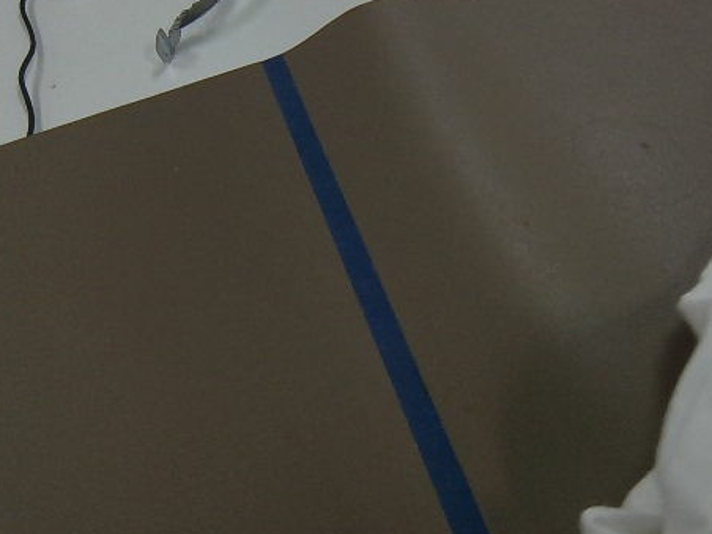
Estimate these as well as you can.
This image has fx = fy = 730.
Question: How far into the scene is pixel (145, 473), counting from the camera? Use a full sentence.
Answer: In camera coordinates, pixel (145, 473) has a depth of 0.24 m.

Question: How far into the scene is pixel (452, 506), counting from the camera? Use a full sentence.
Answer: In camera coordinates, pixel (452, 506) has a depth of 0.22 m.

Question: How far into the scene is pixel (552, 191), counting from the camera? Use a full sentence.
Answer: In camera coordinates, pixel (552, 191) has a depth of 0.28 m.

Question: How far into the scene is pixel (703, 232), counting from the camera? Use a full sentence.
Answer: In camera coordinates, pixel (703, 232) has a depth of 0.26 m.

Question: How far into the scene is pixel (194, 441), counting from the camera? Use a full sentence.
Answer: In camera coordinates, pixel (194, 441) has a depth of 0.24 m.

